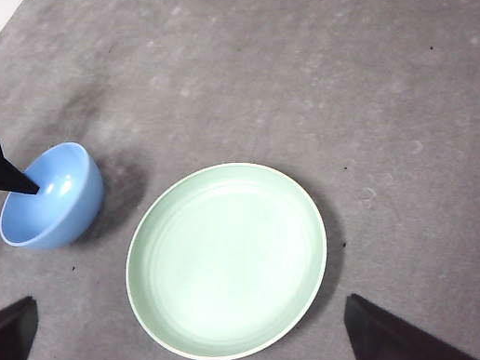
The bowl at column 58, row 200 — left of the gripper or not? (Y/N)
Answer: Y
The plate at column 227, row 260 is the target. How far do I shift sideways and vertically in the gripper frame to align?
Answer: The gripper should go 3.6 centimetres right and 12.3 centimetres down.
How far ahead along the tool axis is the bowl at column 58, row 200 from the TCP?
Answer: Something like 39.0 centimetres.
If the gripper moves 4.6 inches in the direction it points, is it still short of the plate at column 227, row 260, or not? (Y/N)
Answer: Y
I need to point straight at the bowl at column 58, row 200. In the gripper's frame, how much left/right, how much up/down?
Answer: In the end effector's frame, pointing the fingers straight at the bowl at column 58, row 200 calls for a shift of 16.6 centimetres left and 10.9 centimetres down.
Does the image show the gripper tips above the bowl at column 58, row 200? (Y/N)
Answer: N.
